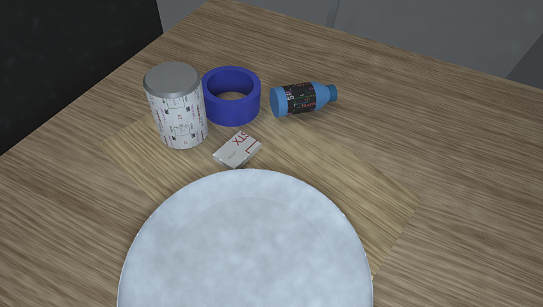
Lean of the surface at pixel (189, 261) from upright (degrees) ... 90
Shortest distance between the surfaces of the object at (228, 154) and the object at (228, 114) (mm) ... 20
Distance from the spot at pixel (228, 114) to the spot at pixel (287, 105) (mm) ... 95
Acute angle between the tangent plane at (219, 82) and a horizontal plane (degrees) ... 90
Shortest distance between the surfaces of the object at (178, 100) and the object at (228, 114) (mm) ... 10
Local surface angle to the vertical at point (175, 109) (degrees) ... 0
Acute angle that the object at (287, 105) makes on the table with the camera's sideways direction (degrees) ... 18
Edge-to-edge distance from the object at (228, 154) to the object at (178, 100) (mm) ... 34
